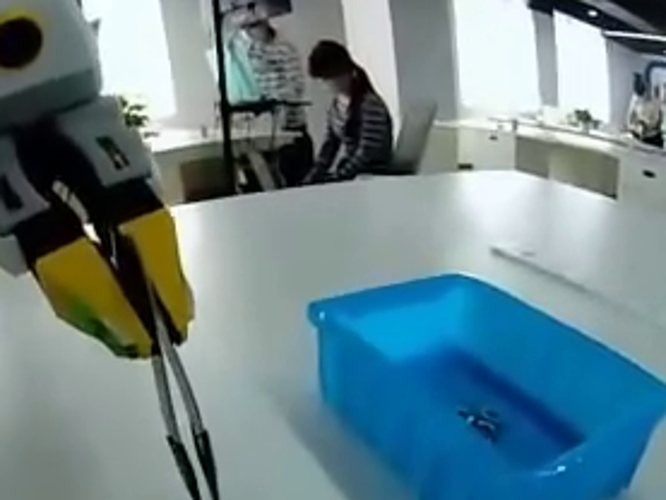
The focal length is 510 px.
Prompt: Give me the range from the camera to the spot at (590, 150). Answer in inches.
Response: 113.1 inches

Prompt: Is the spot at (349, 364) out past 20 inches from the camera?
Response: No

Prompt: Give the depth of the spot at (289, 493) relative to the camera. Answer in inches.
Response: 8.1 inches

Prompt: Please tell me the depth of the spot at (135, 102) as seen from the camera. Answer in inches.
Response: 122.9 inches

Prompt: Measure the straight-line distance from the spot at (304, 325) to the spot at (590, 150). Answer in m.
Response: 3.086 meters

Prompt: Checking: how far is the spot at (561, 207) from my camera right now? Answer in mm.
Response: 839 millimeters

